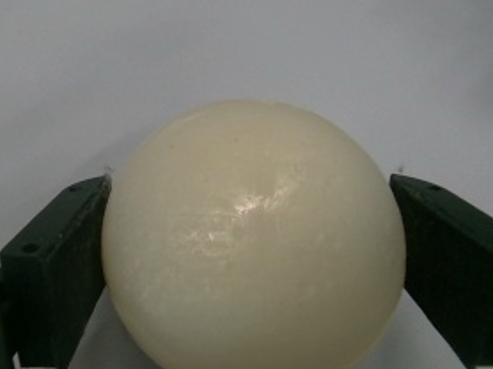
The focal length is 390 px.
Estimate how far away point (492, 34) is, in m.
0.15
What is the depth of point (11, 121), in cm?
12.3
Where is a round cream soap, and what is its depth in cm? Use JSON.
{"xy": [254, 240], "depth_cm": 6.7}
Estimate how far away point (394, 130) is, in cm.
13.1
